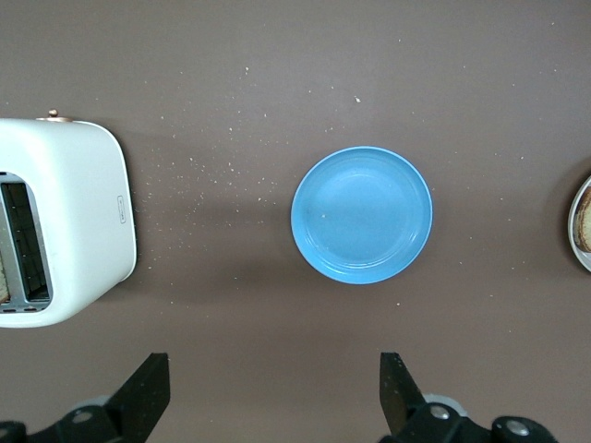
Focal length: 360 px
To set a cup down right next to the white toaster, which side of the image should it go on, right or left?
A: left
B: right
A: left
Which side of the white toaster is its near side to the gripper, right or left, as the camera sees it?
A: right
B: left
A: right
